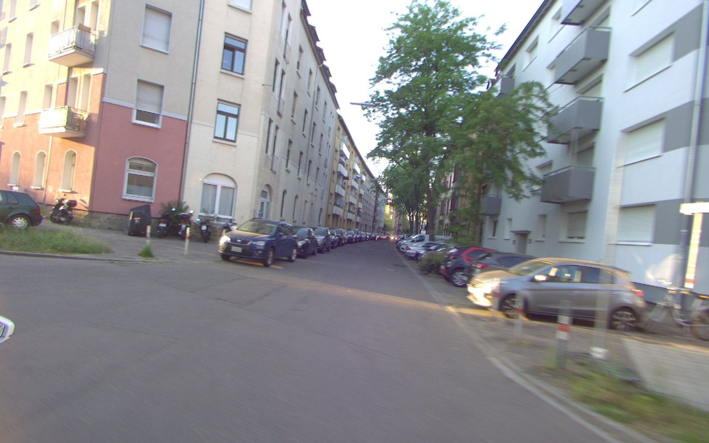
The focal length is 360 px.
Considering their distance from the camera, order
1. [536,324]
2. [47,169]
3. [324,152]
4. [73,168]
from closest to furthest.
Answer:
[536,324]
[73,168]
[47,169]
[324,152]

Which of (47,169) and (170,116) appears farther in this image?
(47,169)

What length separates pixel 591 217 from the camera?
15186 millimetres

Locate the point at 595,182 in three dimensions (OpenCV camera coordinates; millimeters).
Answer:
(9885, -1965, 15059)

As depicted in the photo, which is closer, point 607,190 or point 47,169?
point 607,190

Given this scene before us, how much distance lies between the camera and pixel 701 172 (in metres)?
10.4

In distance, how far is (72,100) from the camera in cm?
1832

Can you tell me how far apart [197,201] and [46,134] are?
7452 millimetres

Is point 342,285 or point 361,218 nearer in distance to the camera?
point 342,285

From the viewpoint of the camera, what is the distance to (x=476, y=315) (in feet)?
28.5

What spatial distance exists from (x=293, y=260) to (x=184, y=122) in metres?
9.48

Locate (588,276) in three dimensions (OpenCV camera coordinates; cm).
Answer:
(530, 99, 831)

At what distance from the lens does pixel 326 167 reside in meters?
41.7

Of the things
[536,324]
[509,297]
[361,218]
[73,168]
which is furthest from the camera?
[361,218]

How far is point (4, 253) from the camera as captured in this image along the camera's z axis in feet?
28.6

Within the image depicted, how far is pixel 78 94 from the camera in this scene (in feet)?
59.1

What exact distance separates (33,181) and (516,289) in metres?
25.3

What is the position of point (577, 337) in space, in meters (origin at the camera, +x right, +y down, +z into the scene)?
(4.38, 2.02, 7.21)

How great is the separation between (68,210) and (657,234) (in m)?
23.2

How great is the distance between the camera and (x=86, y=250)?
398 inches

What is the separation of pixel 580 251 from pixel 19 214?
70.6 ft

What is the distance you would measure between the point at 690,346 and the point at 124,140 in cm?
2105

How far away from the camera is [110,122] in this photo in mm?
16791
